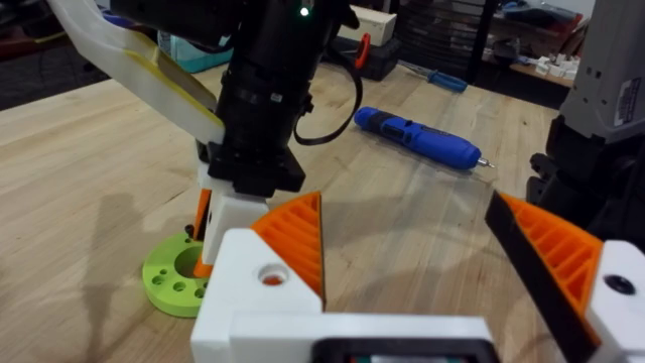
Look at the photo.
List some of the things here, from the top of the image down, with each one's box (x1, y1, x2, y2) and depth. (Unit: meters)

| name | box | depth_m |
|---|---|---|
| white box | [338, 5, 396, 46] | 0.878 |
| teal box | [157, 31, 233, 74] | 0.728 |
| black box | [333, 37, 401, 81] | 0.835 |
| blue screwdriver | [398, 60, 468, 93] | 0.873 |
| white box | [535, 63, 548, 76] | 1.551 |
| white box | [549, 65, 565, 77] | 1.542 |
| blue electric screwdriver | [355, 107, 495, 169] | 0.537 |

